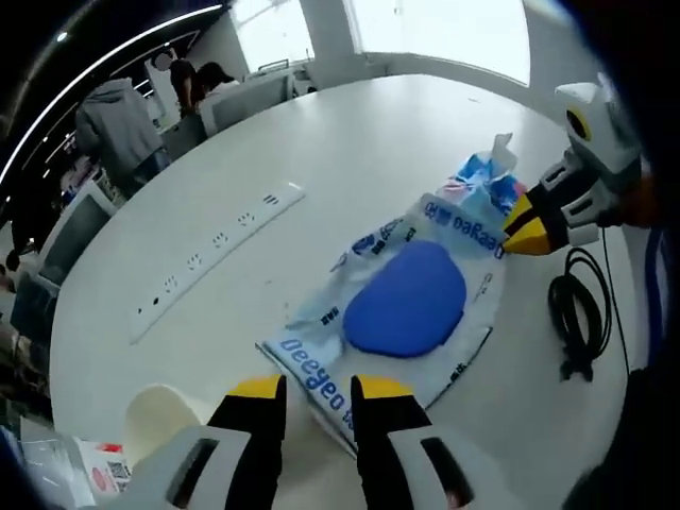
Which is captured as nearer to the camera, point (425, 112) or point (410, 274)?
point (410, 274)

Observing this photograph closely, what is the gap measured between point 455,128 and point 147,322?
24.12 inches

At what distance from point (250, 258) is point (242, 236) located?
1.67 inches

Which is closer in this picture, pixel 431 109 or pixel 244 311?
pixel 244 311

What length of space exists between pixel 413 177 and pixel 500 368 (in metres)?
0.236

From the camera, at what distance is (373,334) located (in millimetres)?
154

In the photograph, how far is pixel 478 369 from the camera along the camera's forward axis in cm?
13.3

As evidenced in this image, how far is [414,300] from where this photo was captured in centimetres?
16.0

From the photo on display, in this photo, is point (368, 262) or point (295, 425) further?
point (368, 262)

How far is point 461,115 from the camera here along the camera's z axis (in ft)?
1.184

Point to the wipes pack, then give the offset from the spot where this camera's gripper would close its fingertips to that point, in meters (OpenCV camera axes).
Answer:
[398, 313], offset (0.053, -0.018, 0.033)

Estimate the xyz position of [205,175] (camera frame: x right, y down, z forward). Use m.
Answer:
(-0.275, -0.209, 0.417)

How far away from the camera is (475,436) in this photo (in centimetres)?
10.5

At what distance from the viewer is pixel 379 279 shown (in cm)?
17.7

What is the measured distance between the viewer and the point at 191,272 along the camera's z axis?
0.254m

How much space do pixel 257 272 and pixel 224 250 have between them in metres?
0.069

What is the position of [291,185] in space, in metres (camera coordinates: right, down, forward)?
(-0.053, -0.119, 0.300)

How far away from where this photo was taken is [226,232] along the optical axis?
0.277 m
